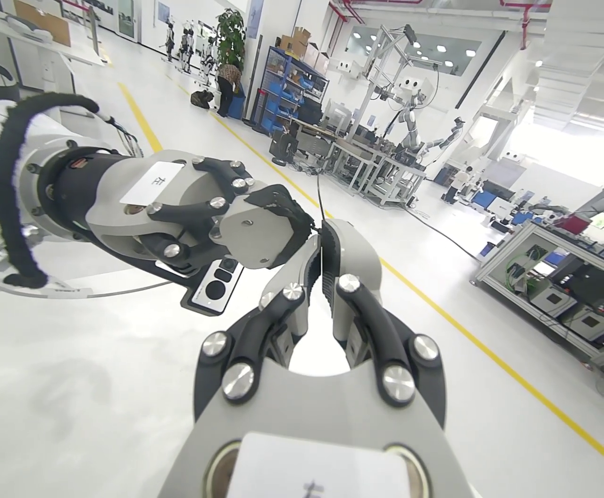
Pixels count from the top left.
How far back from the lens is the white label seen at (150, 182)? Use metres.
0.13

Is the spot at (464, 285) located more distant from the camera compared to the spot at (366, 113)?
no

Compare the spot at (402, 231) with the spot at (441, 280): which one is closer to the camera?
spot at (441, 280)

